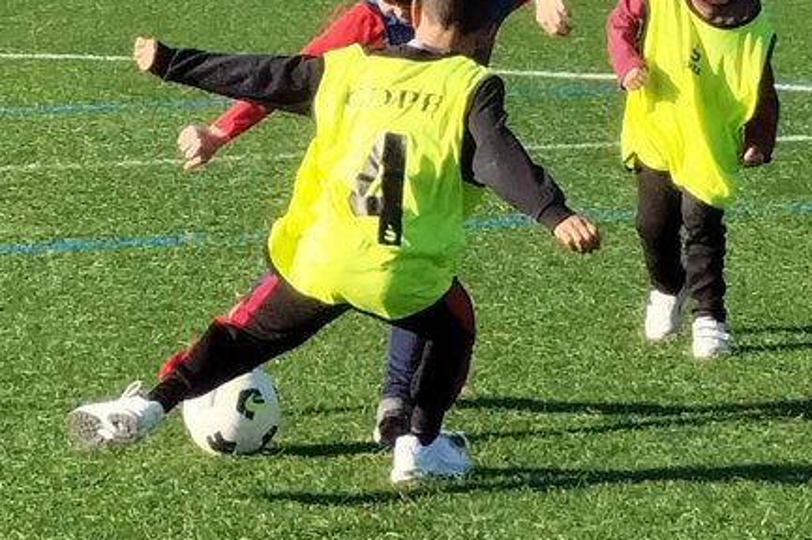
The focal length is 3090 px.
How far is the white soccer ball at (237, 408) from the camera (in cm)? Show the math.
Endpoints: (185, 432), (278, 394)
Actual size ≈ 22.3 cm
Size in the image = √((278 - 185)² + (432 - 394)²) = 100 px
Distance from the camera = focal length × actual size / size in the image = 3090 × 22.3 / 100 = 689.1 cm
